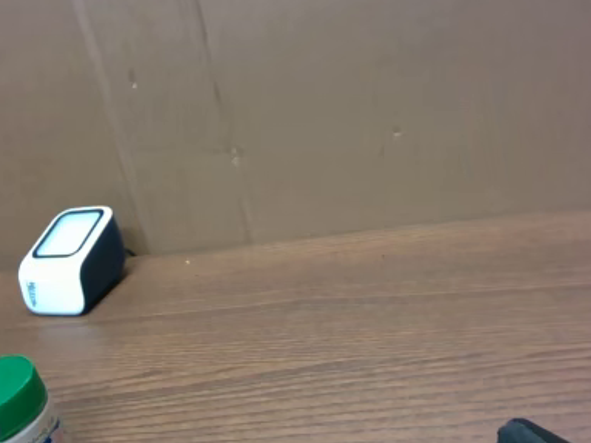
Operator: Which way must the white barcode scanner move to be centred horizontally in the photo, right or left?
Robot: right
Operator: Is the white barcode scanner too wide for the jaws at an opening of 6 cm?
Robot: yes
